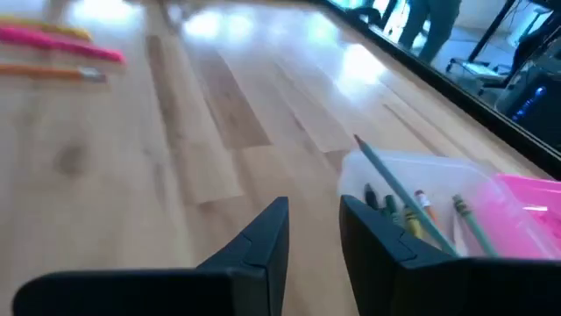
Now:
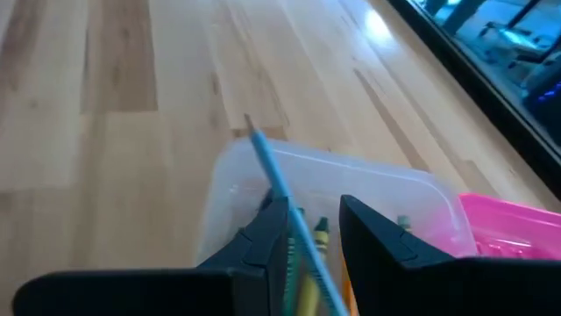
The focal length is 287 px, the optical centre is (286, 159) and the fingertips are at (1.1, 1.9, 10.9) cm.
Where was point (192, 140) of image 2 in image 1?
[301, 162]
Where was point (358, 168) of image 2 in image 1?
[437, 163]
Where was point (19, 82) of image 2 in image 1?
[181, 132]
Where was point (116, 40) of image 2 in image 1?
[224, 101]
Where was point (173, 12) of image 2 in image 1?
[249, 77]
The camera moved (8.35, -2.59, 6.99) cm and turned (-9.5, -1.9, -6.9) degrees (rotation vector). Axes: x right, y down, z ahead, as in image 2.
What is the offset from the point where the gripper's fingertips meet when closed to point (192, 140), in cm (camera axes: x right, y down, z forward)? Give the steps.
Match in image 1: (301, 162)
Lens distortion: small
With the camera's turn undone = (301, 162) rotated by (9.5, 1.9, 6.9) degrees = (313, 117)
Disparity in x = 313 - 192 = 121 px
Pixels from centre = 313 - 286 = 27 px
Depth = (focal length * move right - pixels from centre * move ahead) / disparity = (287 * 8.35 - 27 * 6.99) / 121 = (2396.45 - 188.73) / 121 = 2207.72 / 121 = 18.2 cm
Right of the camera = (x - centre x) * depth / focal length = (192 - 286) * 18.2 / 287 = -6.0 cm
Down from the camera = (y - centre y) * depth / focal length = (140 - 159) * 18.2 / 287 = -1.2 cm
Offset = (right, down, depth) - fingertips = (-6.0, -1.2, 18.2) - (1.1, 1.9, 10.9) = (-7.1, -3.1, 7.3) cm
Between the fingers? no
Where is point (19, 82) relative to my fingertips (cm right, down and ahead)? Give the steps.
Match in image 1: (181, 132)
Lens distortion: small
With the camera's turn undone = (181, 132) rotated by (9.5, 1.9, 6.9) degrees = (195, 71)
Disparity in x = 195 - 19 = 176 px
Pixels from centre = 195 - 286 = -91 px
Depth = (focal length * move right - pixels from centre * move ahead) / disparity = (287 * 8.35 - (-91) * 6.99) / 176 = (2396.45 - (-636.09)) / 176 = 3032.54 / 176 = 17.2 cm
Right of the camera ≈ -16.2 cm
Down from the camera ≈ -4.7 cm
Offset = (right, down, depth) - fingertips = (-16.2, -4.7, 17.2) - (1.1, 1.9, 10.9) = (-17.3, -6.6, 6.3) cm
Between the fingers? no
